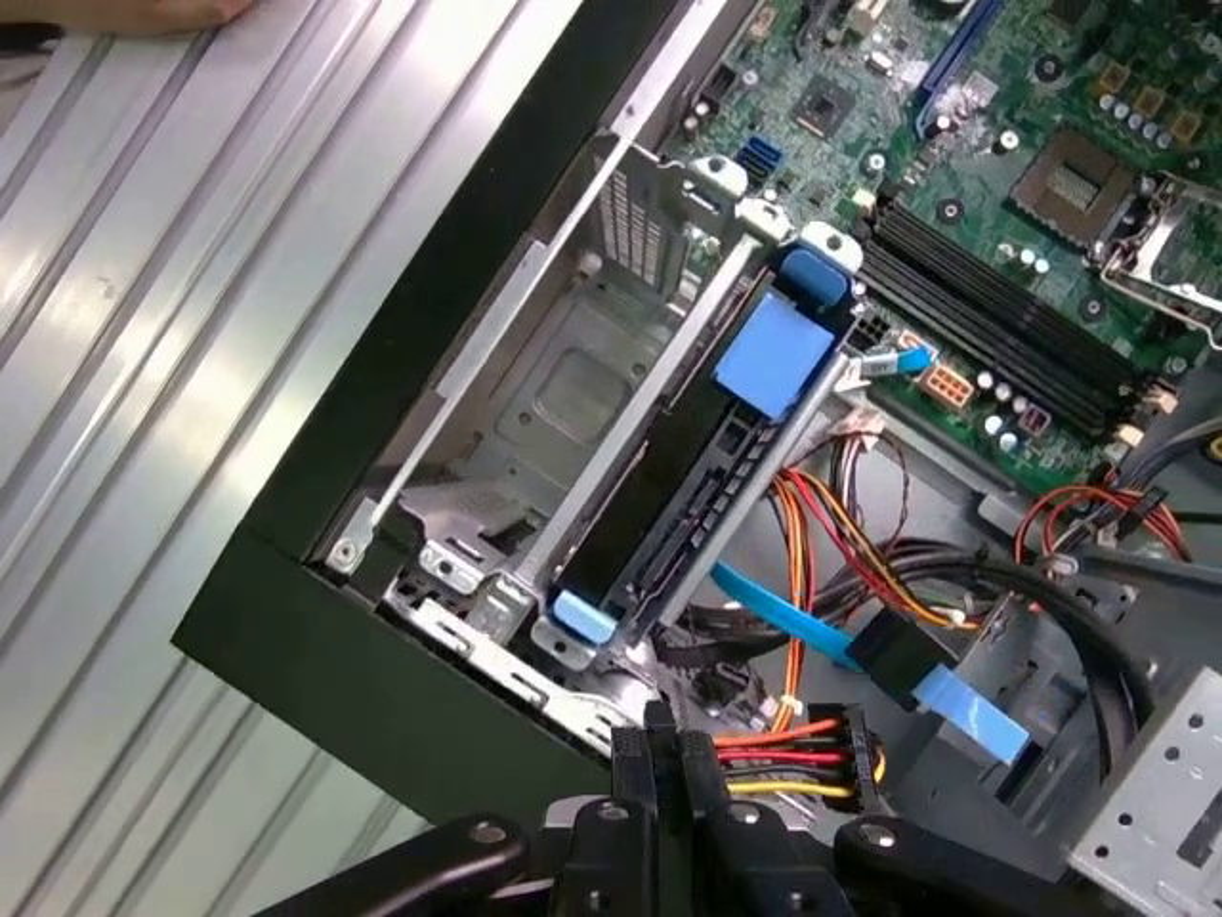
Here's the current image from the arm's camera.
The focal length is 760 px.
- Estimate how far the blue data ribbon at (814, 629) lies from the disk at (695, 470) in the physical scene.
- 0.071 m
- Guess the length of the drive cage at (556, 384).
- 0.137 m
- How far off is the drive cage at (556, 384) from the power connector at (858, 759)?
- 0.222 m
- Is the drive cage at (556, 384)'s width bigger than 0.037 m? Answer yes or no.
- yes
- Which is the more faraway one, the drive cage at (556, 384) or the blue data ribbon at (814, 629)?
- the drive cage
